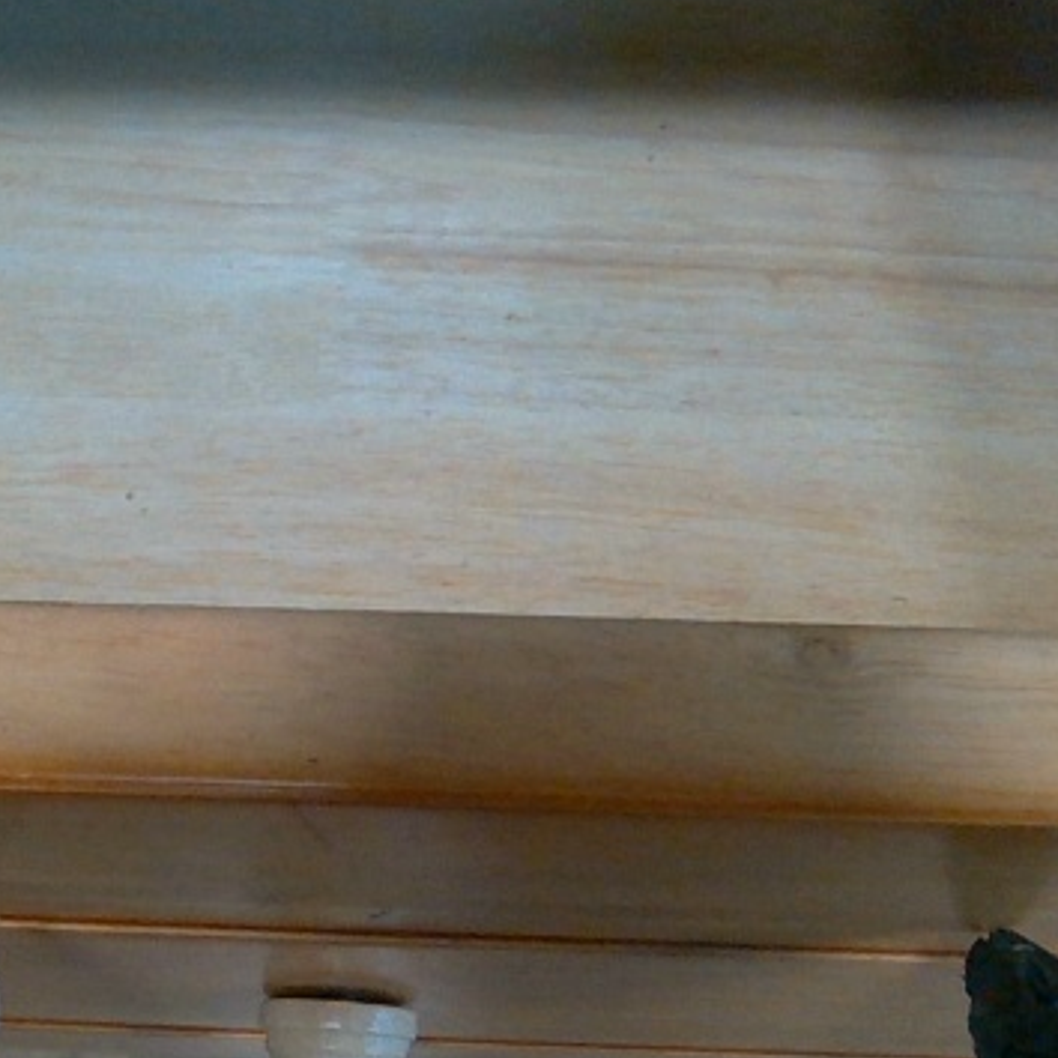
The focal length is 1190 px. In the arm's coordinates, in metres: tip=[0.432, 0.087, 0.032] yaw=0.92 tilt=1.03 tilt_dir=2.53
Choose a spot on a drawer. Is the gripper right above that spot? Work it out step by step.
Drawer: at (366, 709)
Spot straight below the gripper: (460, 956)
Gap right in the image ≈ -0.006 m
Gap up in the image ≈ 0.009 m
Image right, in the arm's axes = (cos(yaw), sin(yaw)) = (cos(0.92), sin(0.92)) = (0.606, 0.796)
Image up, in the arm's axes = (-sin(yaw), cos(yaw)) = (-0.796, 0.606)
Move = gap right · image right + gap up · image up = -0.006 · (0.606, 0.796) + 0.009 · (-0.796, 0.606) = (-0.011, 0.001) m
Target = tip + move = (0.432, 0.087) + (-0.011, 0.001) = (0.421, 0.088) m
Length of the move = √((-0.011)² + 0.001²) = 0.011 m
Lined up (within 0.02 m)? 0.011 < 0.02, so yes
